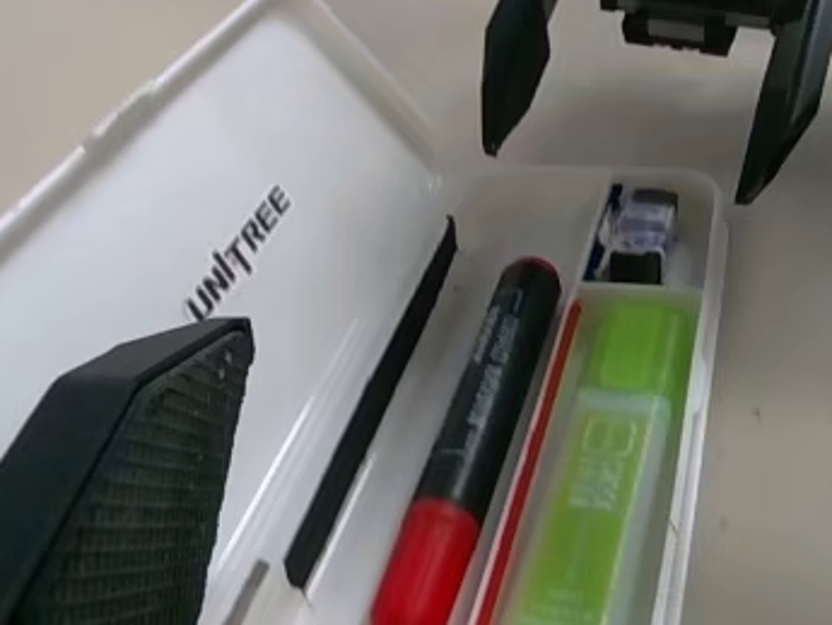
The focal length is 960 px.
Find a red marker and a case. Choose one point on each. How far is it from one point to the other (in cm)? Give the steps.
Red marker: at (440, 534), depth ≈ 22.1 cm
Case: at (266, 184), depth ≈ 26.2 cm
Difference across the image ≈ 9.9 cm
Depth difference = 26.2 − 22.1 = 4.1 cm
Straight-line distance = √(difference across the image² + depth difference²) = √(9.9² + 4.1²) = 10.7 cm
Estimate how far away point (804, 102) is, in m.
0.27
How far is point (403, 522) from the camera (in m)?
0.23
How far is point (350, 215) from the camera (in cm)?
28.9
